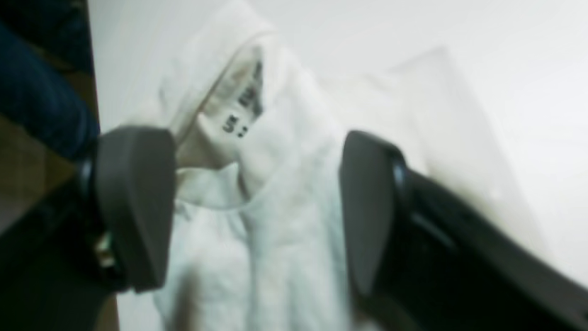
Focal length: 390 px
**Who's farther from the camera here, the spot at pixel <377, 18> or the spot at pixel <57, 37>? Return JSON.**
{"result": "spot at pixel <57, 37>"}

**What depth does the camera see the spot at pixel <383, 29> at (centimetres)? Return JSON.**
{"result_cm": 21.7}

**Between the spot at pixel <318, 8> and the spot at pixel <558, 91>, which is at greater depth? Return JSON.**
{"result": "spot at pixel <318, 8>"}

**Camera-to-spot at pixel <76, 56> range (centimetres)? Return JSON.**
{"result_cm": 91.0}

**In three-dimensional space, how far apart are the spot at pixel <383, 29> and the spot at pixel <76, 56> (centimetres)? Return JSON.**
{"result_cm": 92.0}

**Check whether the distance from the camera to the spot at pixel <324, 6> is below 20cm. Return JSON.**
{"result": false}

